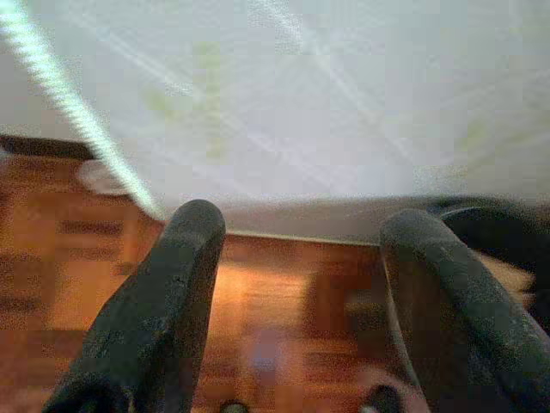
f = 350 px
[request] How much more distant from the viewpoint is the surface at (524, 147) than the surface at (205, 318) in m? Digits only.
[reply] 0.257
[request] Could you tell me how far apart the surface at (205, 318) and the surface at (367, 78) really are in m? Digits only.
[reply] 0.230
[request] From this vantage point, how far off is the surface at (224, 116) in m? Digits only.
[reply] 0.313
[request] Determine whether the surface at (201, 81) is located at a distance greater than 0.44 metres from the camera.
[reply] no
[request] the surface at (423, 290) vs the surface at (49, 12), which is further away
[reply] surface at (49, 12)
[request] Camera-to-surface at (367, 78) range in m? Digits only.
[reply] 0.257
